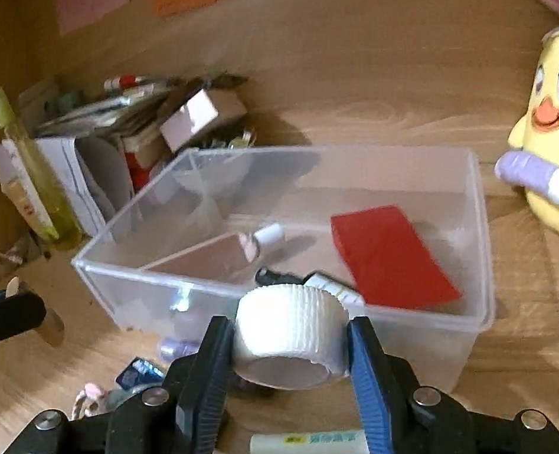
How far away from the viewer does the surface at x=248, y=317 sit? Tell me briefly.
Somewhere near 0.115 m.
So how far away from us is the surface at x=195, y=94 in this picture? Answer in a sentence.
The camera is 0.356 m from the surface at x=195, y=94.
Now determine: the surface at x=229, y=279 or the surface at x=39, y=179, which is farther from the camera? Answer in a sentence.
It would be the surface at x=39, y=179.
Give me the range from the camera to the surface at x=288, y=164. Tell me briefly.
0.306 m, roughly.
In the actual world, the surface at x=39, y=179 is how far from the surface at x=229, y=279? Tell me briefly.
~0.263 m
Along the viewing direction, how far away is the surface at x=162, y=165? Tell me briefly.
0.400 m.
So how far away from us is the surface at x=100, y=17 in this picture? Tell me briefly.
Approximately 0.391 m.
